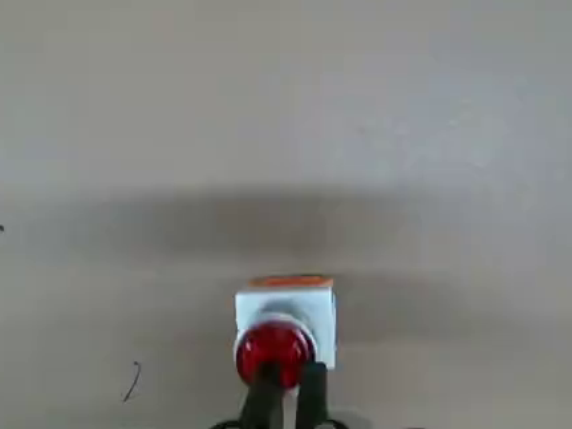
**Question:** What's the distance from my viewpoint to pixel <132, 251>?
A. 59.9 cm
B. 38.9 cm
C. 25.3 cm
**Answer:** C. 25.3 cm

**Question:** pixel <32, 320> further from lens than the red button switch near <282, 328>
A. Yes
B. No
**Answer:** A. Yes

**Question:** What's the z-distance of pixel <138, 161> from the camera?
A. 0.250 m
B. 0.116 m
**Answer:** A. 0.250 m

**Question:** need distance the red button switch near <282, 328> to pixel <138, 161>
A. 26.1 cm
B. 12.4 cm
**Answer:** B. 12.4 cm

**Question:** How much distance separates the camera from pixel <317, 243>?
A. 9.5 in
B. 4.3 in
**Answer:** A. 9.5 in

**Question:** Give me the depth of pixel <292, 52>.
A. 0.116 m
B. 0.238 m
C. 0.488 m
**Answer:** B. 0.238 m

